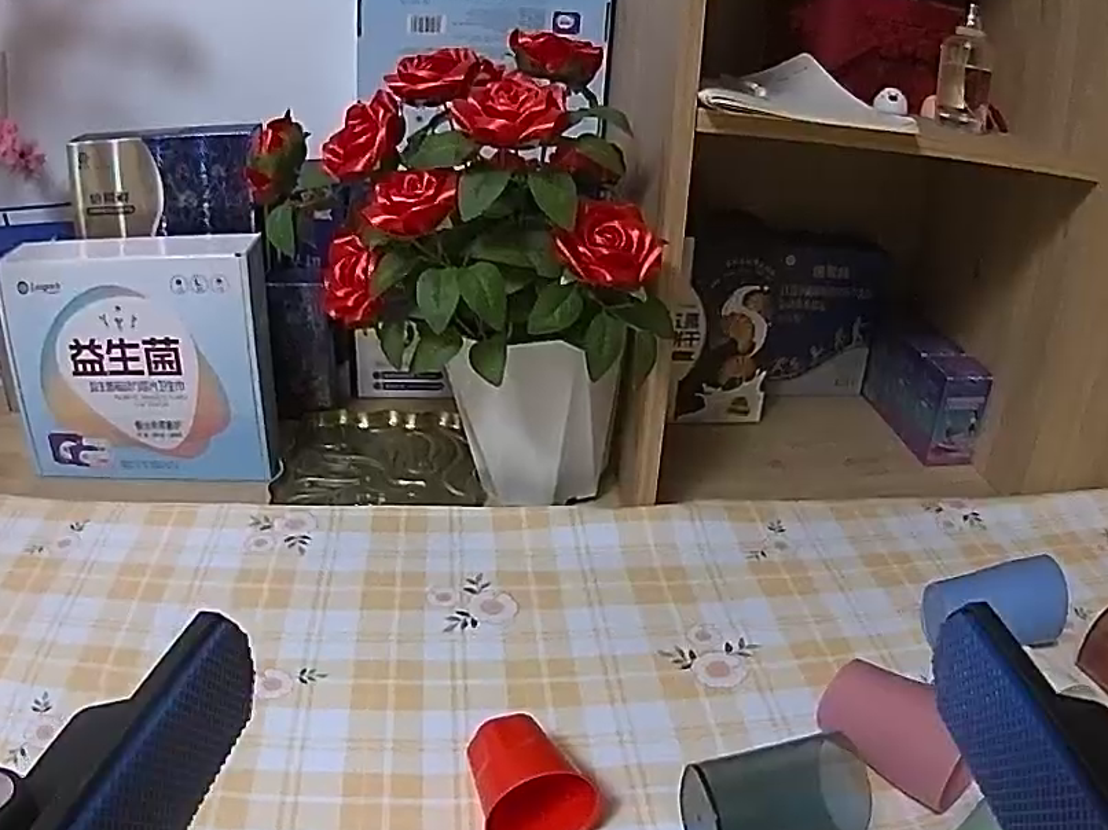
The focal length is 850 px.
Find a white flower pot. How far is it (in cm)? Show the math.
Pixel: (536, 433)
Edge pixels: (468, 435), (614, 410)
Apparent span = sqrt((614 - 468)^2 + (435 - 410)^2) = 148 px
Actual span: about 13.4 cm
Distance from the camera = focal length * actual span / apparent span = 850 * 13.4 / 148 = 77.0 cm
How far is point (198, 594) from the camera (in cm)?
59.9
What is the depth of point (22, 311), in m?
0.690
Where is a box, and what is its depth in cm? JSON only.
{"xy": [139, 353], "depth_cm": 73.2}
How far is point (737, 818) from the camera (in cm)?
39.3
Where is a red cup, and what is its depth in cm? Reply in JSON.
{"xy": [536, 800], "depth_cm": 44.7}
